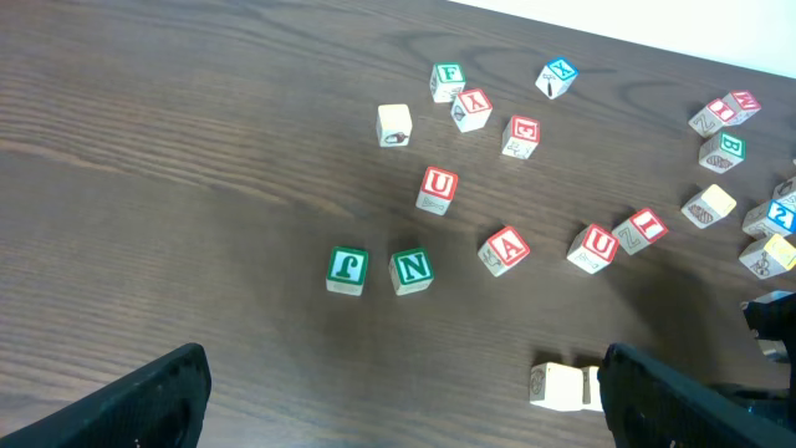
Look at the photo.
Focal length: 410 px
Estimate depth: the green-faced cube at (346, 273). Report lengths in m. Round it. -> 0.33 meters.
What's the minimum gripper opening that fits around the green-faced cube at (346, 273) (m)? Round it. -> 0.03 meters.
